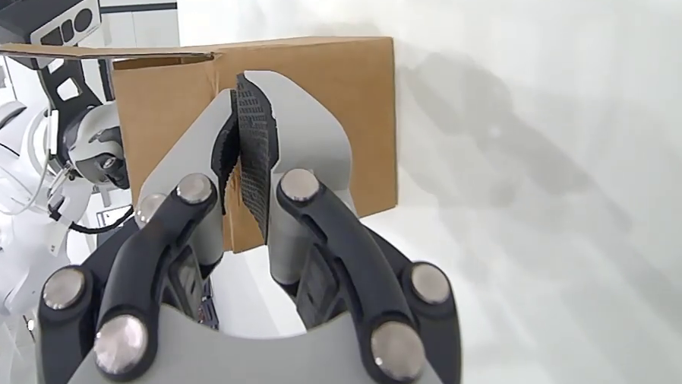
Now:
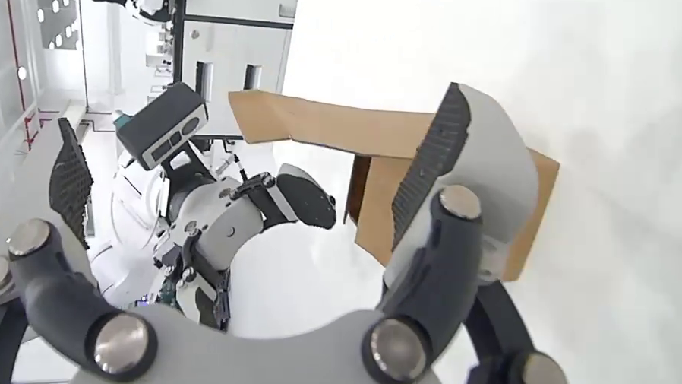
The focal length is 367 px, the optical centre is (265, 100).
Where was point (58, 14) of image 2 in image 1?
out of view
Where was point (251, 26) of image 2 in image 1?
[148, 11]
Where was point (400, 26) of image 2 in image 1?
out of view
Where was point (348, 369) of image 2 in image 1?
on the gripper
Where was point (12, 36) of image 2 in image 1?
out of view
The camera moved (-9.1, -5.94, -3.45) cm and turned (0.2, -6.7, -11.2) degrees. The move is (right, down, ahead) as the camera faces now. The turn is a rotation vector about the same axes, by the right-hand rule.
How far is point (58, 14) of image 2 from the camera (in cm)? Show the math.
Same point in image 1: out of view, so can't triangulate
Estimated depth ≈ 643.4 cm
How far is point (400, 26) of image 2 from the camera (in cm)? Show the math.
Same point in image 1: out of view, so can't triangulate
Estimated depth ≈ 35.4 cm
